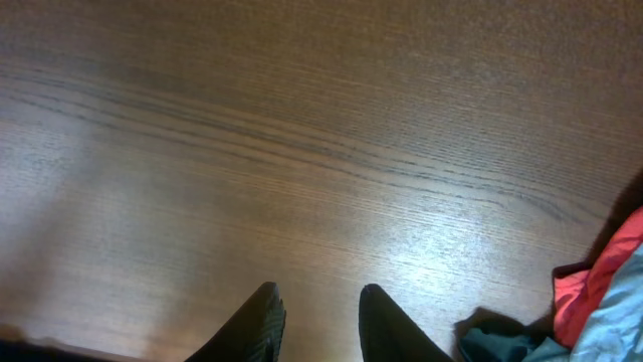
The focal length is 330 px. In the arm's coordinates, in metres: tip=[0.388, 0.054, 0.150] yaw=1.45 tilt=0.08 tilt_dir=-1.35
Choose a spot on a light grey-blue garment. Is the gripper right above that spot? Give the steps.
Light grey-blue garment: pixel (608, 343)
Where the gripper would land: (336, 133)
Offset right in the image ≈ 0.227 m
Offset up in the image ≈ -0.160 m
Image right, in the arm's axes = (cos(yaw), sin(yaw)) = (cos(1.45), sin(1.45)) = (0.121, 0.993)
Image up, in the arm's axes = (-sin(yaw), cos(yaw)) = (-0.993, 0.121)
Move = offset right * image right + offset up * image up = 0.227 * (0.121, 0.993) + (-0.160) * (-0.993, 0.121) = (0.186, 0.206) m
Goal = tip + move = (0.388, 0.054) + (0.186, 0.206) = (0.574, 0.260) m
Length of the move = sqrt(0.186^2 + 0.206^2) = 0.278 m
Lined up (within 0.02 m)? 0.278 >= 0.02, so no
